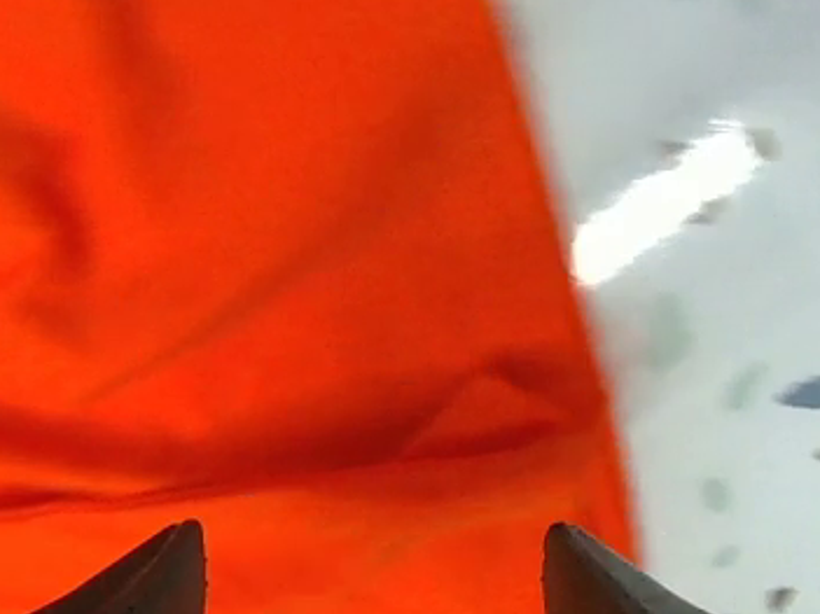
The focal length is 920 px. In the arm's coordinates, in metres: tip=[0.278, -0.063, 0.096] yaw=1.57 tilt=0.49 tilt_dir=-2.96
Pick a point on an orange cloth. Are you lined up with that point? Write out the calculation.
Orange cloth: pixel (73, 211)
Spot straight below the gripper: (409, 374)
Gap right in the picture ≈ -0.081 m
Gap up in the picture ≈ 0.040 m
Picture right, in the arm's axes = (cos(yaw), sin(yaw)) = (cos(1.57), sin(1.57)) = (0.001, 1.000)
Picture up, in the arm's axes = (-sin(yaw), cos(yaw)) = (-1.000, 0.001)
Move = gap right * picture right + gap up * picture up = -0.081 * (0.001, 1.000) + 0.040 * (-1.000, 0.001) = (-0.040, -0.081) m
New position = tip + move = (0.278, -0.063) + (-0.040, -0.081) = (0.238, -0.144) m
Length of the move = sqrt((-0.040)^2 + (-0.081)^2) = 0.090 m
Lined up (within 0.02 m)? 0.090 >= 0.02, so no
